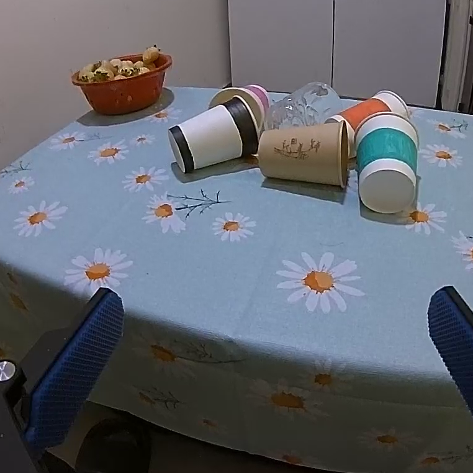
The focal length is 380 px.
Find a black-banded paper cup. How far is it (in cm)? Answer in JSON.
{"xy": [216, 135], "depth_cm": 41.8}
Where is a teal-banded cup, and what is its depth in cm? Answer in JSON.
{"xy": [386, 138], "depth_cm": 36.3}
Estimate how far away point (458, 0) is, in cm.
131.6
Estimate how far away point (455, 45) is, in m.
1.419
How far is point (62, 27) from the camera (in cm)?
80.8
